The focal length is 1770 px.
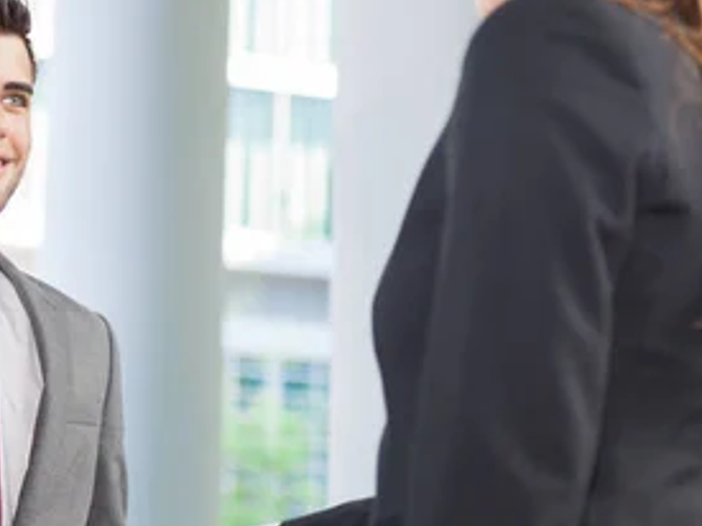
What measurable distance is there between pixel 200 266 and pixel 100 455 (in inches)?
68.8

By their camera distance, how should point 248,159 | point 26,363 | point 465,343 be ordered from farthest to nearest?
point 248,159 > point 26,363 > point 465,343

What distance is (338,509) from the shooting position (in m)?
2.07

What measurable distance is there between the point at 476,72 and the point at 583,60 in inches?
3.5

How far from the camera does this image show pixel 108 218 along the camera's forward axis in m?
4.44

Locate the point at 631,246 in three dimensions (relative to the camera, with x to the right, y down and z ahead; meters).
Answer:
(0.23, -0.01, 1.46)

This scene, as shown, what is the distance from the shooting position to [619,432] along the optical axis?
1461mm

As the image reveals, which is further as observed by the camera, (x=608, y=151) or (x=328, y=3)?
(x=328, y=3)

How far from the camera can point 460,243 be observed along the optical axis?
1.41 m

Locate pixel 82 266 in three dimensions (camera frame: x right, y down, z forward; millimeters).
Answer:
(-676, 10, 4461)

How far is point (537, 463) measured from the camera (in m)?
1.36

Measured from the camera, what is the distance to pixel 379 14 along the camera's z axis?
8.66 feet

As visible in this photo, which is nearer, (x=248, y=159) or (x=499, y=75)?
(x=499, y=75)

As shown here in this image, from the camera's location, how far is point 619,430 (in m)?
1.46

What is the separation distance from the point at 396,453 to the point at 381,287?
0.51 feet

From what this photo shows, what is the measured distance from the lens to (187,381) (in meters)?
4.43

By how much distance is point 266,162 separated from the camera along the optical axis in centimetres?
2655

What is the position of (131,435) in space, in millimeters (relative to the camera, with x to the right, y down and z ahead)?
(-538, 422, 4346)

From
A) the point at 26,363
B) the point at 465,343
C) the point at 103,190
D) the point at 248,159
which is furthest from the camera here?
the point at 248,159

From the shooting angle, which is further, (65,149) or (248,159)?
(248,159)

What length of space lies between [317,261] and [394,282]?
24.2 metres

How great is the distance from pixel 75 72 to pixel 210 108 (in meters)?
0.38

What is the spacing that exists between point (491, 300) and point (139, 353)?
308 cm
